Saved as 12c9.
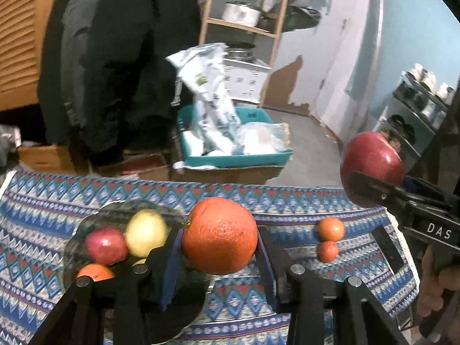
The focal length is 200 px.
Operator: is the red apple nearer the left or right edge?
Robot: left
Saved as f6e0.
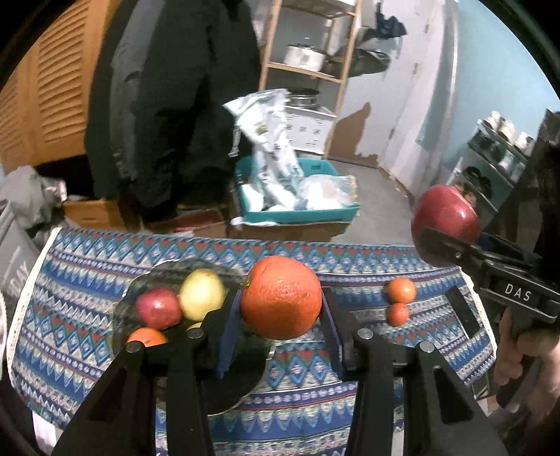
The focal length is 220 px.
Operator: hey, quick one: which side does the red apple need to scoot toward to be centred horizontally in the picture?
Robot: right
